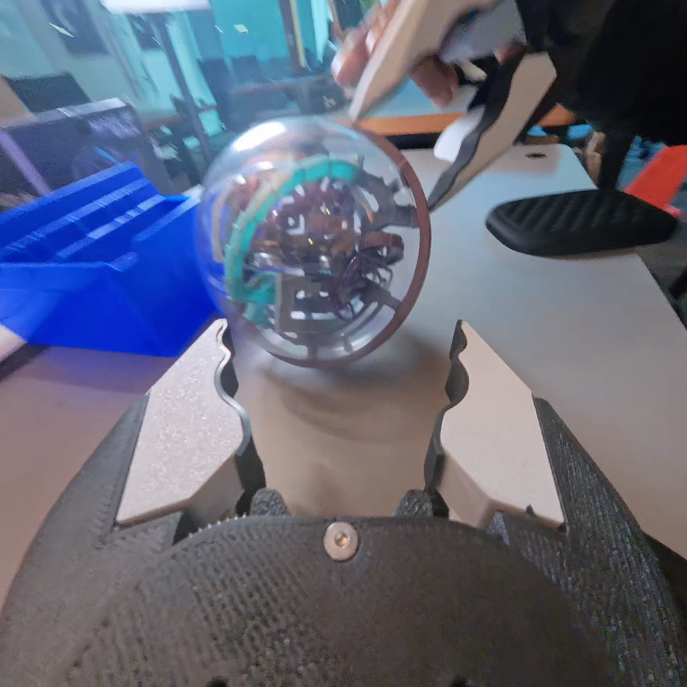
ok so the surface at (105, 413) and the surface at (97, 34), which one is further away from the camera in this shot
Return JSON.
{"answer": "surface at (97, 34)"}
ok so the surface at (340, 93) and the surface at (223, 140), which one is further away from the camera in this shot
Return JSON.
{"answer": "surface at (223, 140)"}
ok so the surface at (190, 415) and the surface at (149, 306), which one is further away from the camera in this shot
Return JSON.
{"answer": "surface at (149, 306)"}
I want to know how far the surface at (679, 531) is from the camera. Use centimeters. Return JSON.
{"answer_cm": 14.2}
Can you measure the surface at (105, 413) to the surface at (223, 140) in centimeters? Return JSON.
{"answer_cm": 465.3}
what's the real distance the surface at (149, 306) to the surface at (97, 34)
Use centimeters. Return JSON.
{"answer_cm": 566.7}
